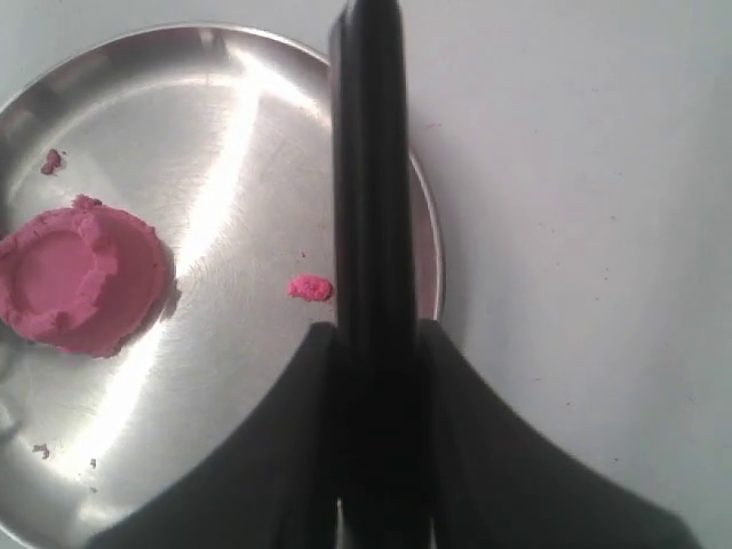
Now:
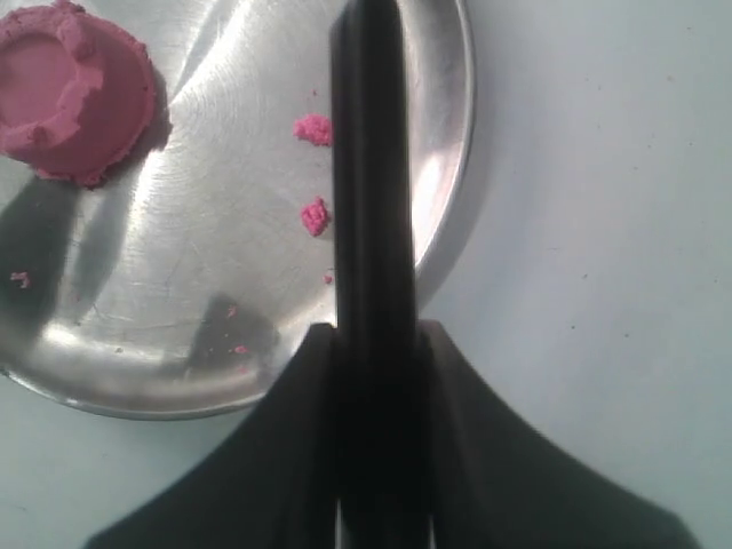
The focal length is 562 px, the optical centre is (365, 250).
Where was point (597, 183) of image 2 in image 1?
[564, 315]
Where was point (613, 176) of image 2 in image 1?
[578, 308]
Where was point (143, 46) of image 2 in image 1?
[152, 229]
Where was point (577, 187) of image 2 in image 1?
[546, 320]
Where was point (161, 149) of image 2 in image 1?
[170, 317]
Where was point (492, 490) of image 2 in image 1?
on the gripper
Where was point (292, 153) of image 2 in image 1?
[286, 310]
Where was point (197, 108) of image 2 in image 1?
[200, 277]
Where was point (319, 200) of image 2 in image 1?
hidden
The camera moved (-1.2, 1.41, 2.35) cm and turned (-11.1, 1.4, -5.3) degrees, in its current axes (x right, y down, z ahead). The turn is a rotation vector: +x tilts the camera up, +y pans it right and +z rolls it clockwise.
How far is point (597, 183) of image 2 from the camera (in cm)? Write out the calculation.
Match in image 1: (564, 315)
Lens distortion: small
With the camera's turn undone = (564, 315) rotated by (11.1, -1.4, 5.3) degrees = (546, 223)
Shift in x = 546 - 597 = -51 px
Pixels from centre = 546 - 365 = 181 px
Depth = (focal length × move right - pixels from centre × move ahead) / shift = (562 × (-1.2) - 181 × 2.35) / (-51) = (-674.4 - 425.35) / (-51) = -1099.75 / (-51) = 21.6 cm
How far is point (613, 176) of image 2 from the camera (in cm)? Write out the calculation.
Match in image 1: (578, 308)
Lens distortion: small
With the camera's turn undone = (578, 308) rotated by (11.1, -1.4, 5.3) degrees = (560, 217)
Shift in x = 560 - 613 = -53 px
Pixels from centre = 560 - 365 = 195 px
Depth = (focal length × move right - pixels from centre × move ahead) / shift = (562 × (-1.2) - 195 × 2.35) / (-53) = (-674.4 - 458.25) / (-53) = -1132.65 / (-53) = 21.4 cm
